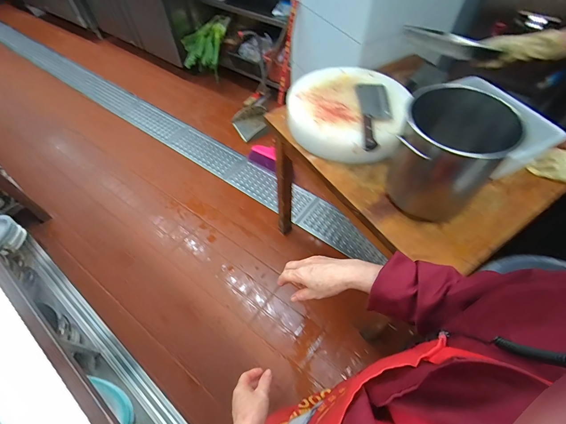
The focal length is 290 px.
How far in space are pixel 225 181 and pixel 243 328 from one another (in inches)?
32.62

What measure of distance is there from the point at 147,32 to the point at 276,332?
2.164m

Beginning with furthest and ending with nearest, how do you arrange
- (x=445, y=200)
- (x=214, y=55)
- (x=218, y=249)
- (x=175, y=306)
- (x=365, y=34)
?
(x=214, y=55)
(x=218, y=249)
(x=175, y=306)
(x=365, y=34)
(x=445, y=200)

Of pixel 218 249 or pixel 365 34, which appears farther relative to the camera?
pixel 218 249

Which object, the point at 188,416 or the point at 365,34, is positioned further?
the point at 188,416

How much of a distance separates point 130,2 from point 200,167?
1234 millimetres

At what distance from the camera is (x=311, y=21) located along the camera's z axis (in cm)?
116.2

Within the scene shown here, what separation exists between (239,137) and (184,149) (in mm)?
359

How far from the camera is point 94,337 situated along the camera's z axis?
108.6 cm

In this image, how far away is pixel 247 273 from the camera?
1430mm

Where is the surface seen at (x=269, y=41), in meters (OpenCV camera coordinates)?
(-0.086, -1.081, 1.837)

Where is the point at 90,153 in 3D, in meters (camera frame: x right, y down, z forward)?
(-1.264, -0.388, 1.909)

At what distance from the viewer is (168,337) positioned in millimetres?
1272

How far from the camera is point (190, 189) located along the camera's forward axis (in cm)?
166.9

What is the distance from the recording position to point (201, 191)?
1.663m

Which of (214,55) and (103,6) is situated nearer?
(214,55)

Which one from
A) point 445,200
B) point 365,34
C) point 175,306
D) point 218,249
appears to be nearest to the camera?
point 445,200

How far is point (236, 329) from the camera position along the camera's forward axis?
50.83 inches

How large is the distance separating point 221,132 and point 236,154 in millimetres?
200

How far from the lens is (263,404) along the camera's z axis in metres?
0.462

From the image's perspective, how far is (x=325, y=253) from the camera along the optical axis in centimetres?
146.4

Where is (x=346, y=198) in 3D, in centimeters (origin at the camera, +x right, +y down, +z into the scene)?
(17.6, -3.6, 80.4)

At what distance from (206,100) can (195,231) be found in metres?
0.955
